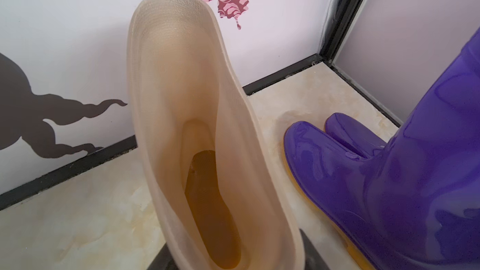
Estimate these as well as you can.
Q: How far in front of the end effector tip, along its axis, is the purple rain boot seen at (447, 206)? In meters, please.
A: The purple rain boot seen at (447, 206) lies ahead of the gripper tips, along the gripper axis, by 0.080 meters.
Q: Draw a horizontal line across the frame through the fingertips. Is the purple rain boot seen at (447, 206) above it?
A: Yes.
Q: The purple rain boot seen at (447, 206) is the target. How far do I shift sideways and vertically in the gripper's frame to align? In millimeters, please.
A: The in-plane displacement from the gripper axis to the purple rain boot seen at (447, 206) amounts to 183 millimeters to the right and 66 millimeters down.
